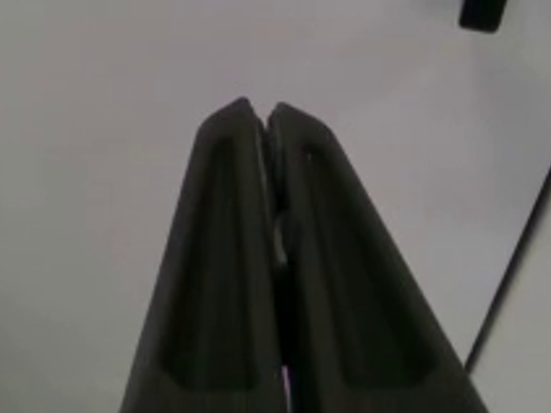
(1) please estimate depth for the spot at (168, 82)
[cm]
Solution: 30.2
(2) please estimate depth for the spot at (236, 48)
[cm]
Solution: 28.3
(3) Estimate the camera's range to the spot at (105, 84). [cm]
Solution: 31.1
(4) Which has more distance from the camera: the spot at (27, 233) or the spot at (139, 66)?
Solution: spot at (27, 233)
